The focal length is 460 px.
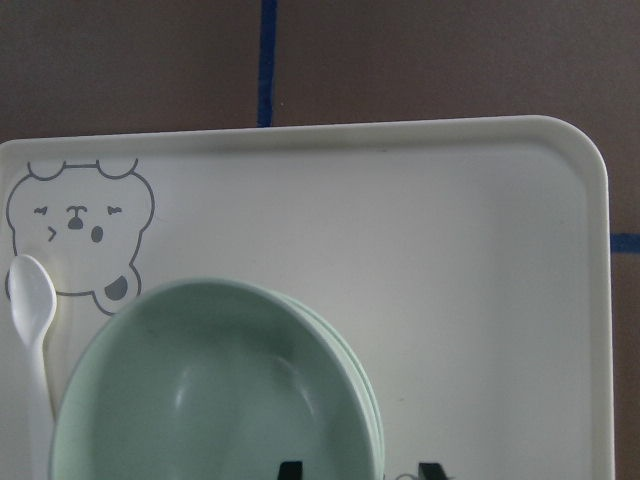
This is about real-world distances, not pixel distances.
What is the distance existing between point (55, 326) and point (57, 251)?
0.156ft

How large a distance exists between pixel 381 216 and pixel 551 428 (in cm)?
13.3

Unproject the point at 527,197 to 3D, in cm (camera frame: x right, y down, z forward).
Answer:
(10.6, -2.1, 23.7)

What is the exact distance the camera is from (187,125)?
289 mm

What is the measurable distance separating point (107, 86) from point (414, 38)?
200 millimetres

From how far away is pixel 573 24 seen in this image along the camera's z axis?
244mm

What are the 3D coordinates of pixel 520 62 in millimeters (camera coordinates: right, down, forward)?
(107, -95, 248)

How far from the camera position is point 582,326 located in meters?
0.225

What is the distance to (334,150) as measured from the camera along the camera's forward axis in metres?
0.263

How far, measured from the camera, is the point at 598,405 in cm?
21.9

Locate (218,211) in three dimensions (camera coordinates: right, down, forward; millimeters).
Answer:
(-61, -16, 276)

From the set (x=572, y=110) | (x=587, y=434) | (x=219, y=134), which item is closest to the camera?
(x=587, y=434)

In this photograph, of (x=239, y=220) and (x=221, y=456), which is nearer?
(x=221, y=456)

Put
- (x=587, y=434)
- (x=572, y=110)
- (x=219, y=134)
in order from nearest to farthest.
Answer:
1. (x=587, y=434)
2. (x=572, y=110)
3. (x=219, y=134)

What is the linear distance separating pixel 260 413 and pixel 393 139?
16.2 centimetres

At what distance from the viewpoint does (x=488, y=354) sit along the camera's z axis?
0.763 ft

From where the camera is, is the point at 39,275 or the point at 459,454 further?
the point at 39,275

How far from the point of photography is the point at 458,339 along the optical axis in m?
0.237

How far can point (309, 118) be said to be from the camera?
27.2cm

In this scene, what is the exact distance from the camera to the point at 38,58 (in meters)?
0.324

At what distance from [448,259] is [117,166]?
0.693ft

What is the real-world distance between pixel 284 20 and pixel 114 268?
0.185m

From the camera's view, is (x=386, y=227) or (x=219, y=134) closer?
(x=386, y=227)
